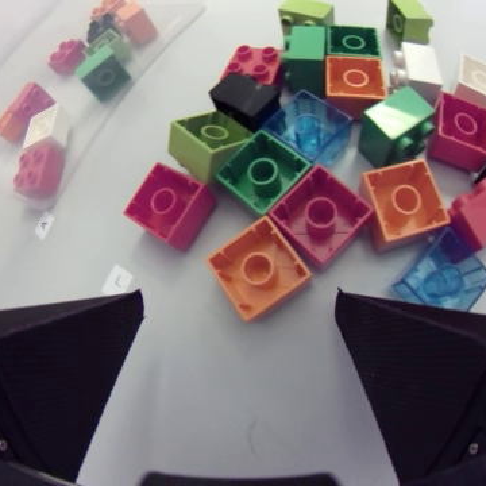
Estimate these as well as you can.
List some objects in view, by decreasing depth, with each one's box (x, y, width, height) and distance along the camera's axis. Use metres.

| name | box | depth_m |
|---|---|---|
| green toy block | [76, 46, 55, 55] | 0.176 |
| red toy block | [14, 143, 51, 55] | 0.167 |
| green toy block | [327, 26, 54, 32] | 0.160 |
| green toy block | [278, 0, 57, 35] | 0.157 |
| red toy block | [221, 45, 61, 41] | 0.155 |
| red toy block | [124, 162, 92, 89] | 0.148 |
| blue translucent toy block | [263, 90, 88, 76] | 0.145 |
| green toy block | [216, 131, 96, 85] | 0.140 |
| green toy block | [386, 0, 47, 46] | 0.138 |
| red toy block | [269, 166, 104, 101] | 0.131 |
| green toy block | [169, 111, 82, 73] | 0.131 |
| orange toy block | [208, 216, 102, 105] | 0.128 |
| orange toy block | [360, 159, 90, 92] | 0.119 |
| green toy block | [358, 86, 77, 83] | 0.115 |

